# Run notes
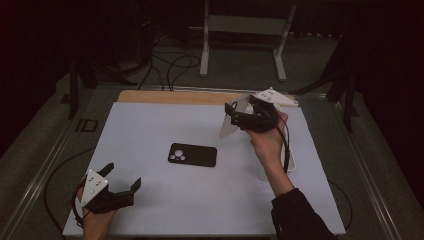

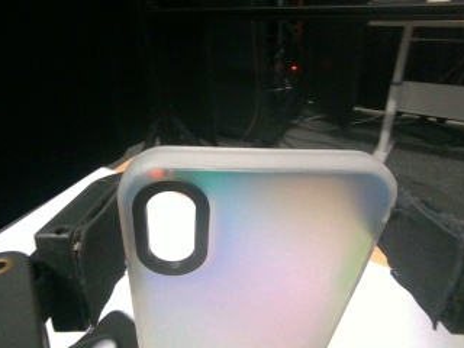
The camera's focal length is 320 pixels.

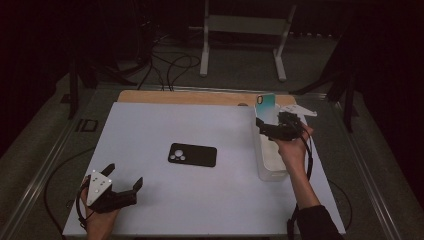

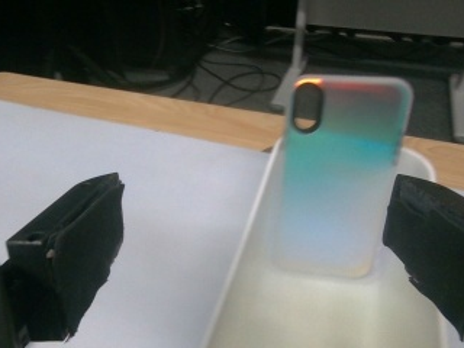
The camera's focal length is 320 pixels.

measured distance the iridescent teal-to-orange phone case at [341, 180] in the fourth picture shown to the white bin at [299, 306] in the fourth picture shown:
0.1 m
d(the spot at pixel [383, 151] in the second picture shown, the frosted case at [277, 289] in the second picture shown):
1.7 m
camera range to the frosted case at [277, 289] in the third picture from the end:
0.1 m
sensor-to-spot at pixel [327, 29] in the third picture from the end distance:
1.6 m
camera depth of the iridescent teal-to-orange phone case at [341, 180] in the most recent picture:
0.2 m
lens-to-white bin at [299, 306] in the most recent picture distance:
0.2 m
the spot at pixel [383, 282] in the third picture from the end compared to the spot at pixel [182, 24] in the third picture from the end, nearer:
the spot at pixel [383, 282] in the third picture from the end
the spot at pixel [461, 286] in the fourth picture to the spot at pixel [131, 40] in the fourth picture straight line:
1.6 m
